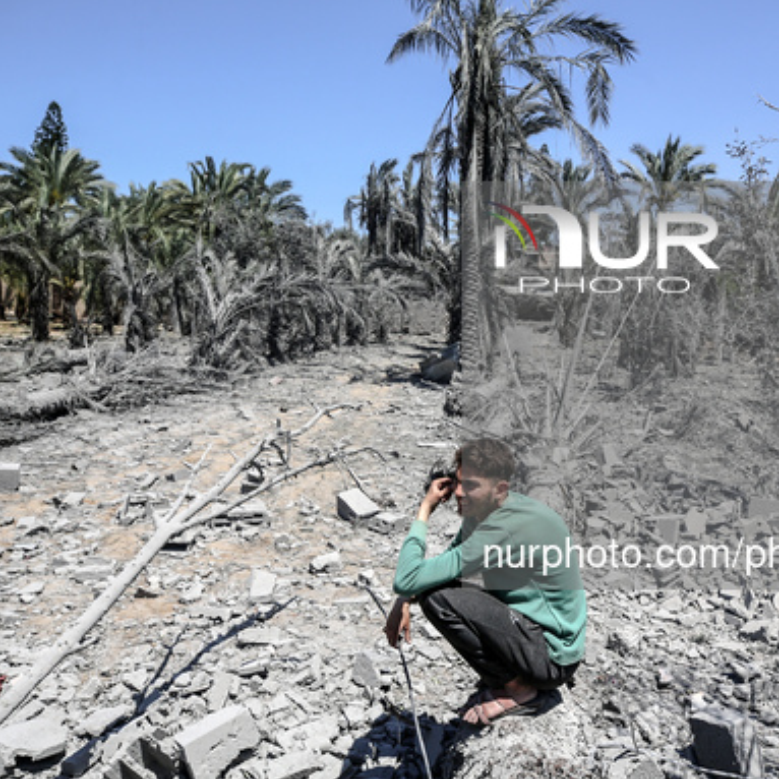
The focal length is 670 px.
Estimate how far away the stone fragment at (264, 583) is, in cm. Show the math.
Endpoints: (262, 569), (262, 602)
Real size ~ 23.1 cm
Size in pixels = 602 - 569 = 33 px
Distance from the camera = focal length * real size / size in pixels = 670 * 23.1 / 33 = 469.0 cm
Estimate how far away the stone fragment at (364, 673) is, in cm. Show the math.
Endpoints: (365, 653), (365, 688)
Real size ~ 19.1 cm
Size in pixels = 688 - 653 = 35 px
Distance from the camera = focal length * real size / size in pixels = 670 * 19.1 / 35 = 365.6 cm
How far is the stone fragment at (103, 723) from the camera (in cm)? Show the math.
Endpoints: (80, 735), (128, 704)
Real size ~ 28.3 cm
Size in pixels = sqrt((128 - 80)**2 + (735 - 704)**2) = 57 px
Distance from the camera = focal length * real size / size in pixels = 670 * 28.3 / 57 = 332.6 cm
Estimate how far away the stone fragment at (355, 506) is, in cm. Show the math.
Endpoints: (336, 507), (380, 507)
Real size ~ 39.2 cm
Size in pixels = 380 - 336 = 44 px
Distance from the camera = focal length * real size / size in pixels = 670 * 39.2 / 44 = 596.9 cm
